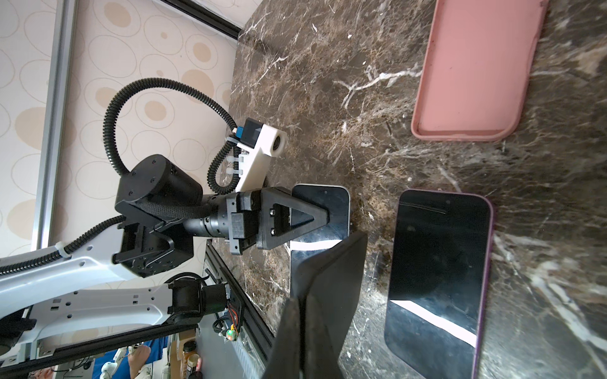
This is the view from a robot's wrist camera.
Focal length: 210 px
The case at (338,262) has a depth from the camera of 12.2 cm.
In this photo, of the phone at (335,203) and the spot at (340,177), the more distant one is the spot at (340,177).
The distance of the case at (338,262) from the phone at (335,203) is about 12.3 cm.
